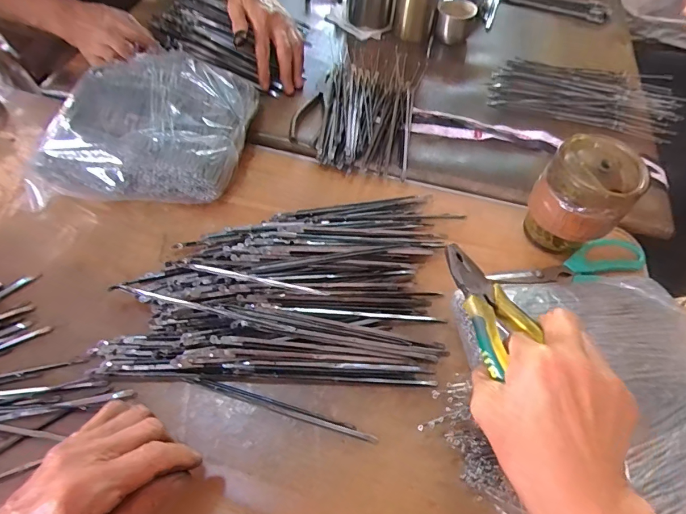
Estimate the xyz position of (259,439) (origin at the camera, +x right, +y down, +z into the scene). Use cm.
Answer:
(-7.0, 15.4, 33.5)

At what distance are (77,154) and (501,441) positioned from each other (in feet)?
1.545

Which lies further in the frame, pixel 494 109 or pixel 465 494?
pixel 494 109

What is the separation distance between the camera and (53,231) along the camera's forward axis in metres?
0.478

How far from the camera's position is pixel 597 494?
0.676 ft

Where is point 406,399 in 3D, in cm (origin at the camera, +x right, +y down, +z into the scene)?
(5.7, 12.8, 35.8)

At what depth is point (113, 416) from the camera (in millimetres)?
277

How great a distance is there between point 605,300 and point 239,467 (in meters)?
0.343

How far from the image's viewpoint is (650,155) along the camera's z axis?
0.542 metres

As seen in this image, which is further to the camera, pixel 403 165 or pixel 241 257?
pixel 403 165

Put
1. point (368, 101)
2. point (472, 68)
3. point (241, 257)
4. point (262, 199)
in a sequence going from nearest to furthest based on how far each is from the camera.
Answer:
point (241, 257) → point (262, 199) → point (368, 101) → point (472, 68)

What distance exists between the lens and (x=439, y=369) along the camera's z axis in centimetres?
37.2

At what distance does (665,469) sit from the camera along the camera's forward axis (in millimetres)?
277

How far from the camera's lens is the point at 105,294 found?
395mm

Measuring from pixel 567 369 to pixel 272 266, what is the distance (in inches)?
10.22

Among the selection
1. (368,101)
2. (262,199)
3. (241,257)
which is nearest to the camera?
(241,257)

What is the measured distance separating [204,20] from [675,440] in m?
0.752

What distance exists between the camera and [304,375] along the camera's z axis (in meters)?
0.359

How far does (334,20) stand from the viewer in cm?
69.9

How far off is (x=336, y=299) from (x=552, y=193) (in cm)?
23.5

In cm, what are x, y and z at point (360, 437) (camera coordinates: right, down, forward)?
(1.5, 15.2, 33.6)

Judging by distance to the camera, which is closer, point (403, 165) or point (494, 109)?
point (403, 165)

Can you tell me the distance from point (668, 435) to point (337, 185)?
1.299ft
